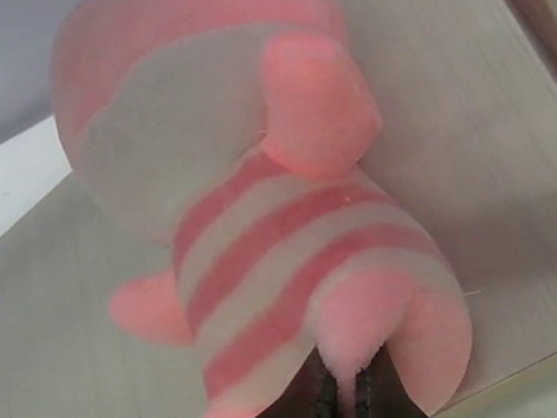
Now find how far the toy located at (x=258, y=204) is from pixel (x=283, y=23). [metres] Format: JSON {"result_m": 0.047}
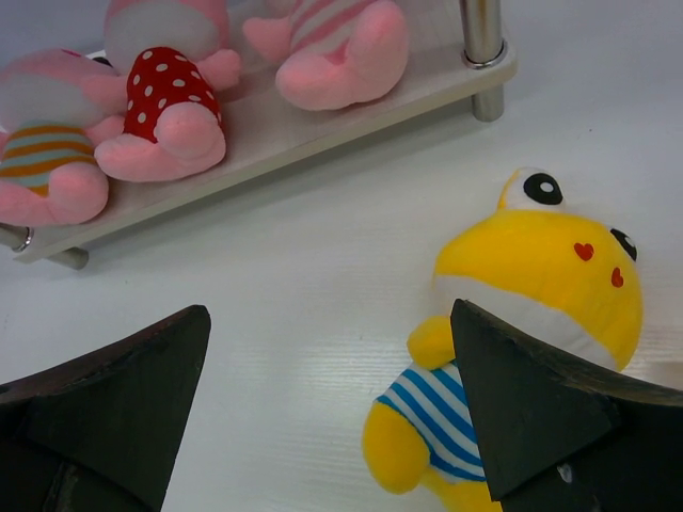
Now find how far the blue-striped yellow toy located at (x=523, y=309) is from pixel (x=520, y=26). [metres] Format: JSON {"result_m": 0.289}
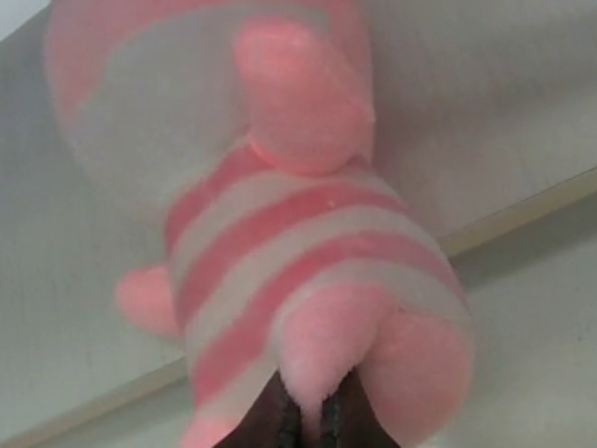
Now find how far pixel (x=468, y=175) is from the toy located at (x=268, y=192). [metres] Format: JSON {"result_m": 0.076}
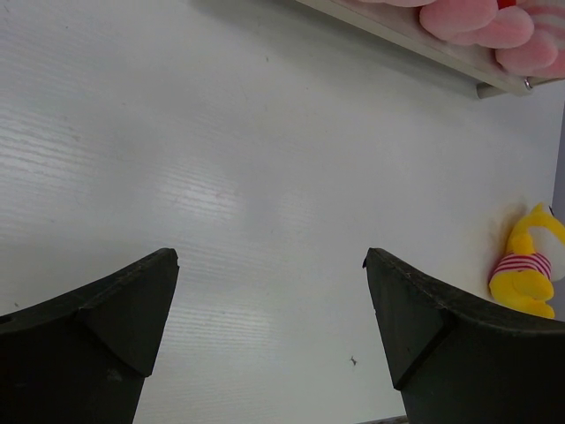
Now find how far the loose yellow toy located at (x=530, y=266) is from pixel (x=332, y=223). [metres] Format: JSON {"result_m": 0.368}
